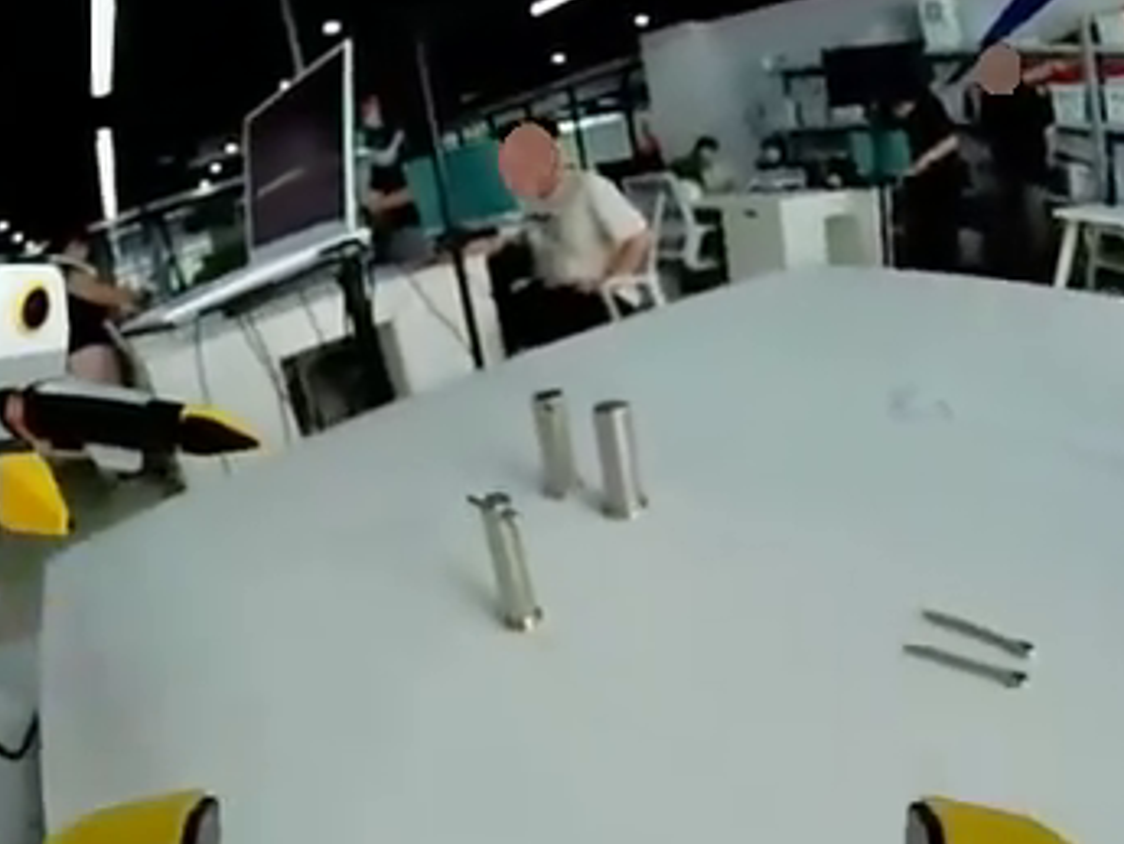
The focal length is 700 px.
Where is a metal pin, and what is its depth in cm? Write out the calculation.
Location: (610, 422)
Opposite edges: (614, 401), (627, 517)
Size in pixels = √((627 − 614)² + (517 − 401)²) = 117 px
Real size ≈ 6.6 cm
Depth = focal length × real size / size in pixels = 700 × 6.6 / 117 = 39.5 cm
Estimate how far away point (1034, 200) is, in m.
3.30
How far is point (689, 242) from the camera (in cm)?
346.0
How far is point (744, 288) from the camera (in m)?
0.94
